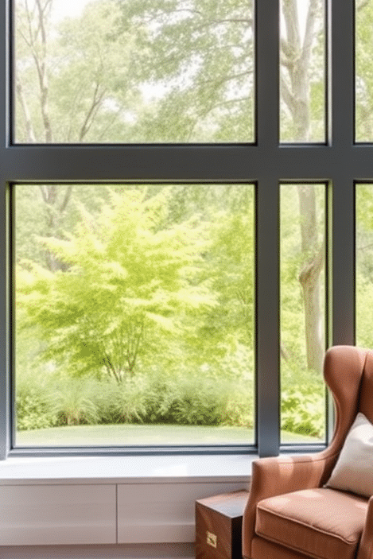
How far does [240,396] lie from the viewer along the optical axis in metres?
4.65

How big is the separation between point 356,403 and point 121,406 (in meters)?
1.22

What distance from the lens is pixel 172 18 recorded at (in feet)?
14.7

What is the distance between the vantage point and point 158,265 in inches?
180

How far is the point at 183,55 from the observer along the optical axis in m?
4.49

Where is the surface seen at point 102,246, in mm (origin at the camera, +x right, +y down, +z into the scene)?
(-422, -172, 4577)

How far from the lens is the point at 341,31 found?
4395 millimetres

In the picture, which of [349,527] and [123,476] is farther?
[123,476]

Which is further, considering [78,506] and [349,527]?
[78,506]

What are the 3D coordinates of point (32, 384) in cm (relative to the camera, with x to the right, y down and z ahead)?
(-78, 53, 469)

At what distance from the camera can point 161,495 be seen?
14.2ft

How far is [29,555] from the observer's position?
4.43m

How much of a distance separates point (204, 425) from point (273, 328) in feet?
2.05

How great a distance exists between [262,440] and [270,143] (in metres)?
1.49

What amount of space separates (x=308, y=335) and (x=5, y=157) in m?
1.77

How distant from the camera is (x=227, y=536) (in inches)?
156

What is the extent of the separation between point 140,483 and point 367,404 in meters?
1.12

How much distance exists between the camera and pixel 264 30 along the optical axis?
174 inches

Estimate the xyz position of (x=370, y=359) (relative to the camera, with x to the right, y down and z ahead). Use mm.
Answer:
(856, 373, 4175)

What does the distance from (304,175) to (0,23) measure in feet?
5.52
